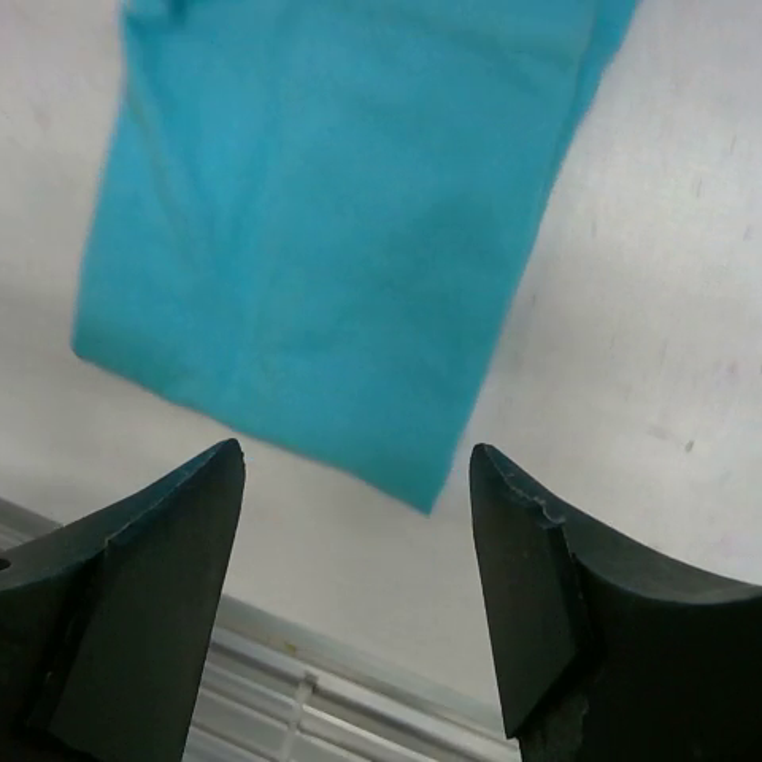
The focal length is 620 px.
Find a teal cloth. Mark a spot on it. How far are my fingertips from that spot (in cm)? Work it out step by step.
Where the fingertips would meet: pixel (355, 459), depth ≈ 14.9 cm
Teal cloth: pixel (334, 167), depth ≈ 24.4 cm
Ahead = object depth - fingertip depth = 24.4 - 14.9 = 9.5 cm
Right of the fingertips ≈ -1.2 cm
Down from the fingertips ≈ -10.4 cm
Straight-line distance = √(ahead² + right² + down²) = √(9.5² + (-1.2)² + (-10.4)²) = 14.1 cm
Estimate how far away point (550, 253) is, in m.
0.243
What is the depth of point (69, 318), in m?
0.305
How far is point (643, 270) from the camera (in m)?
0.236
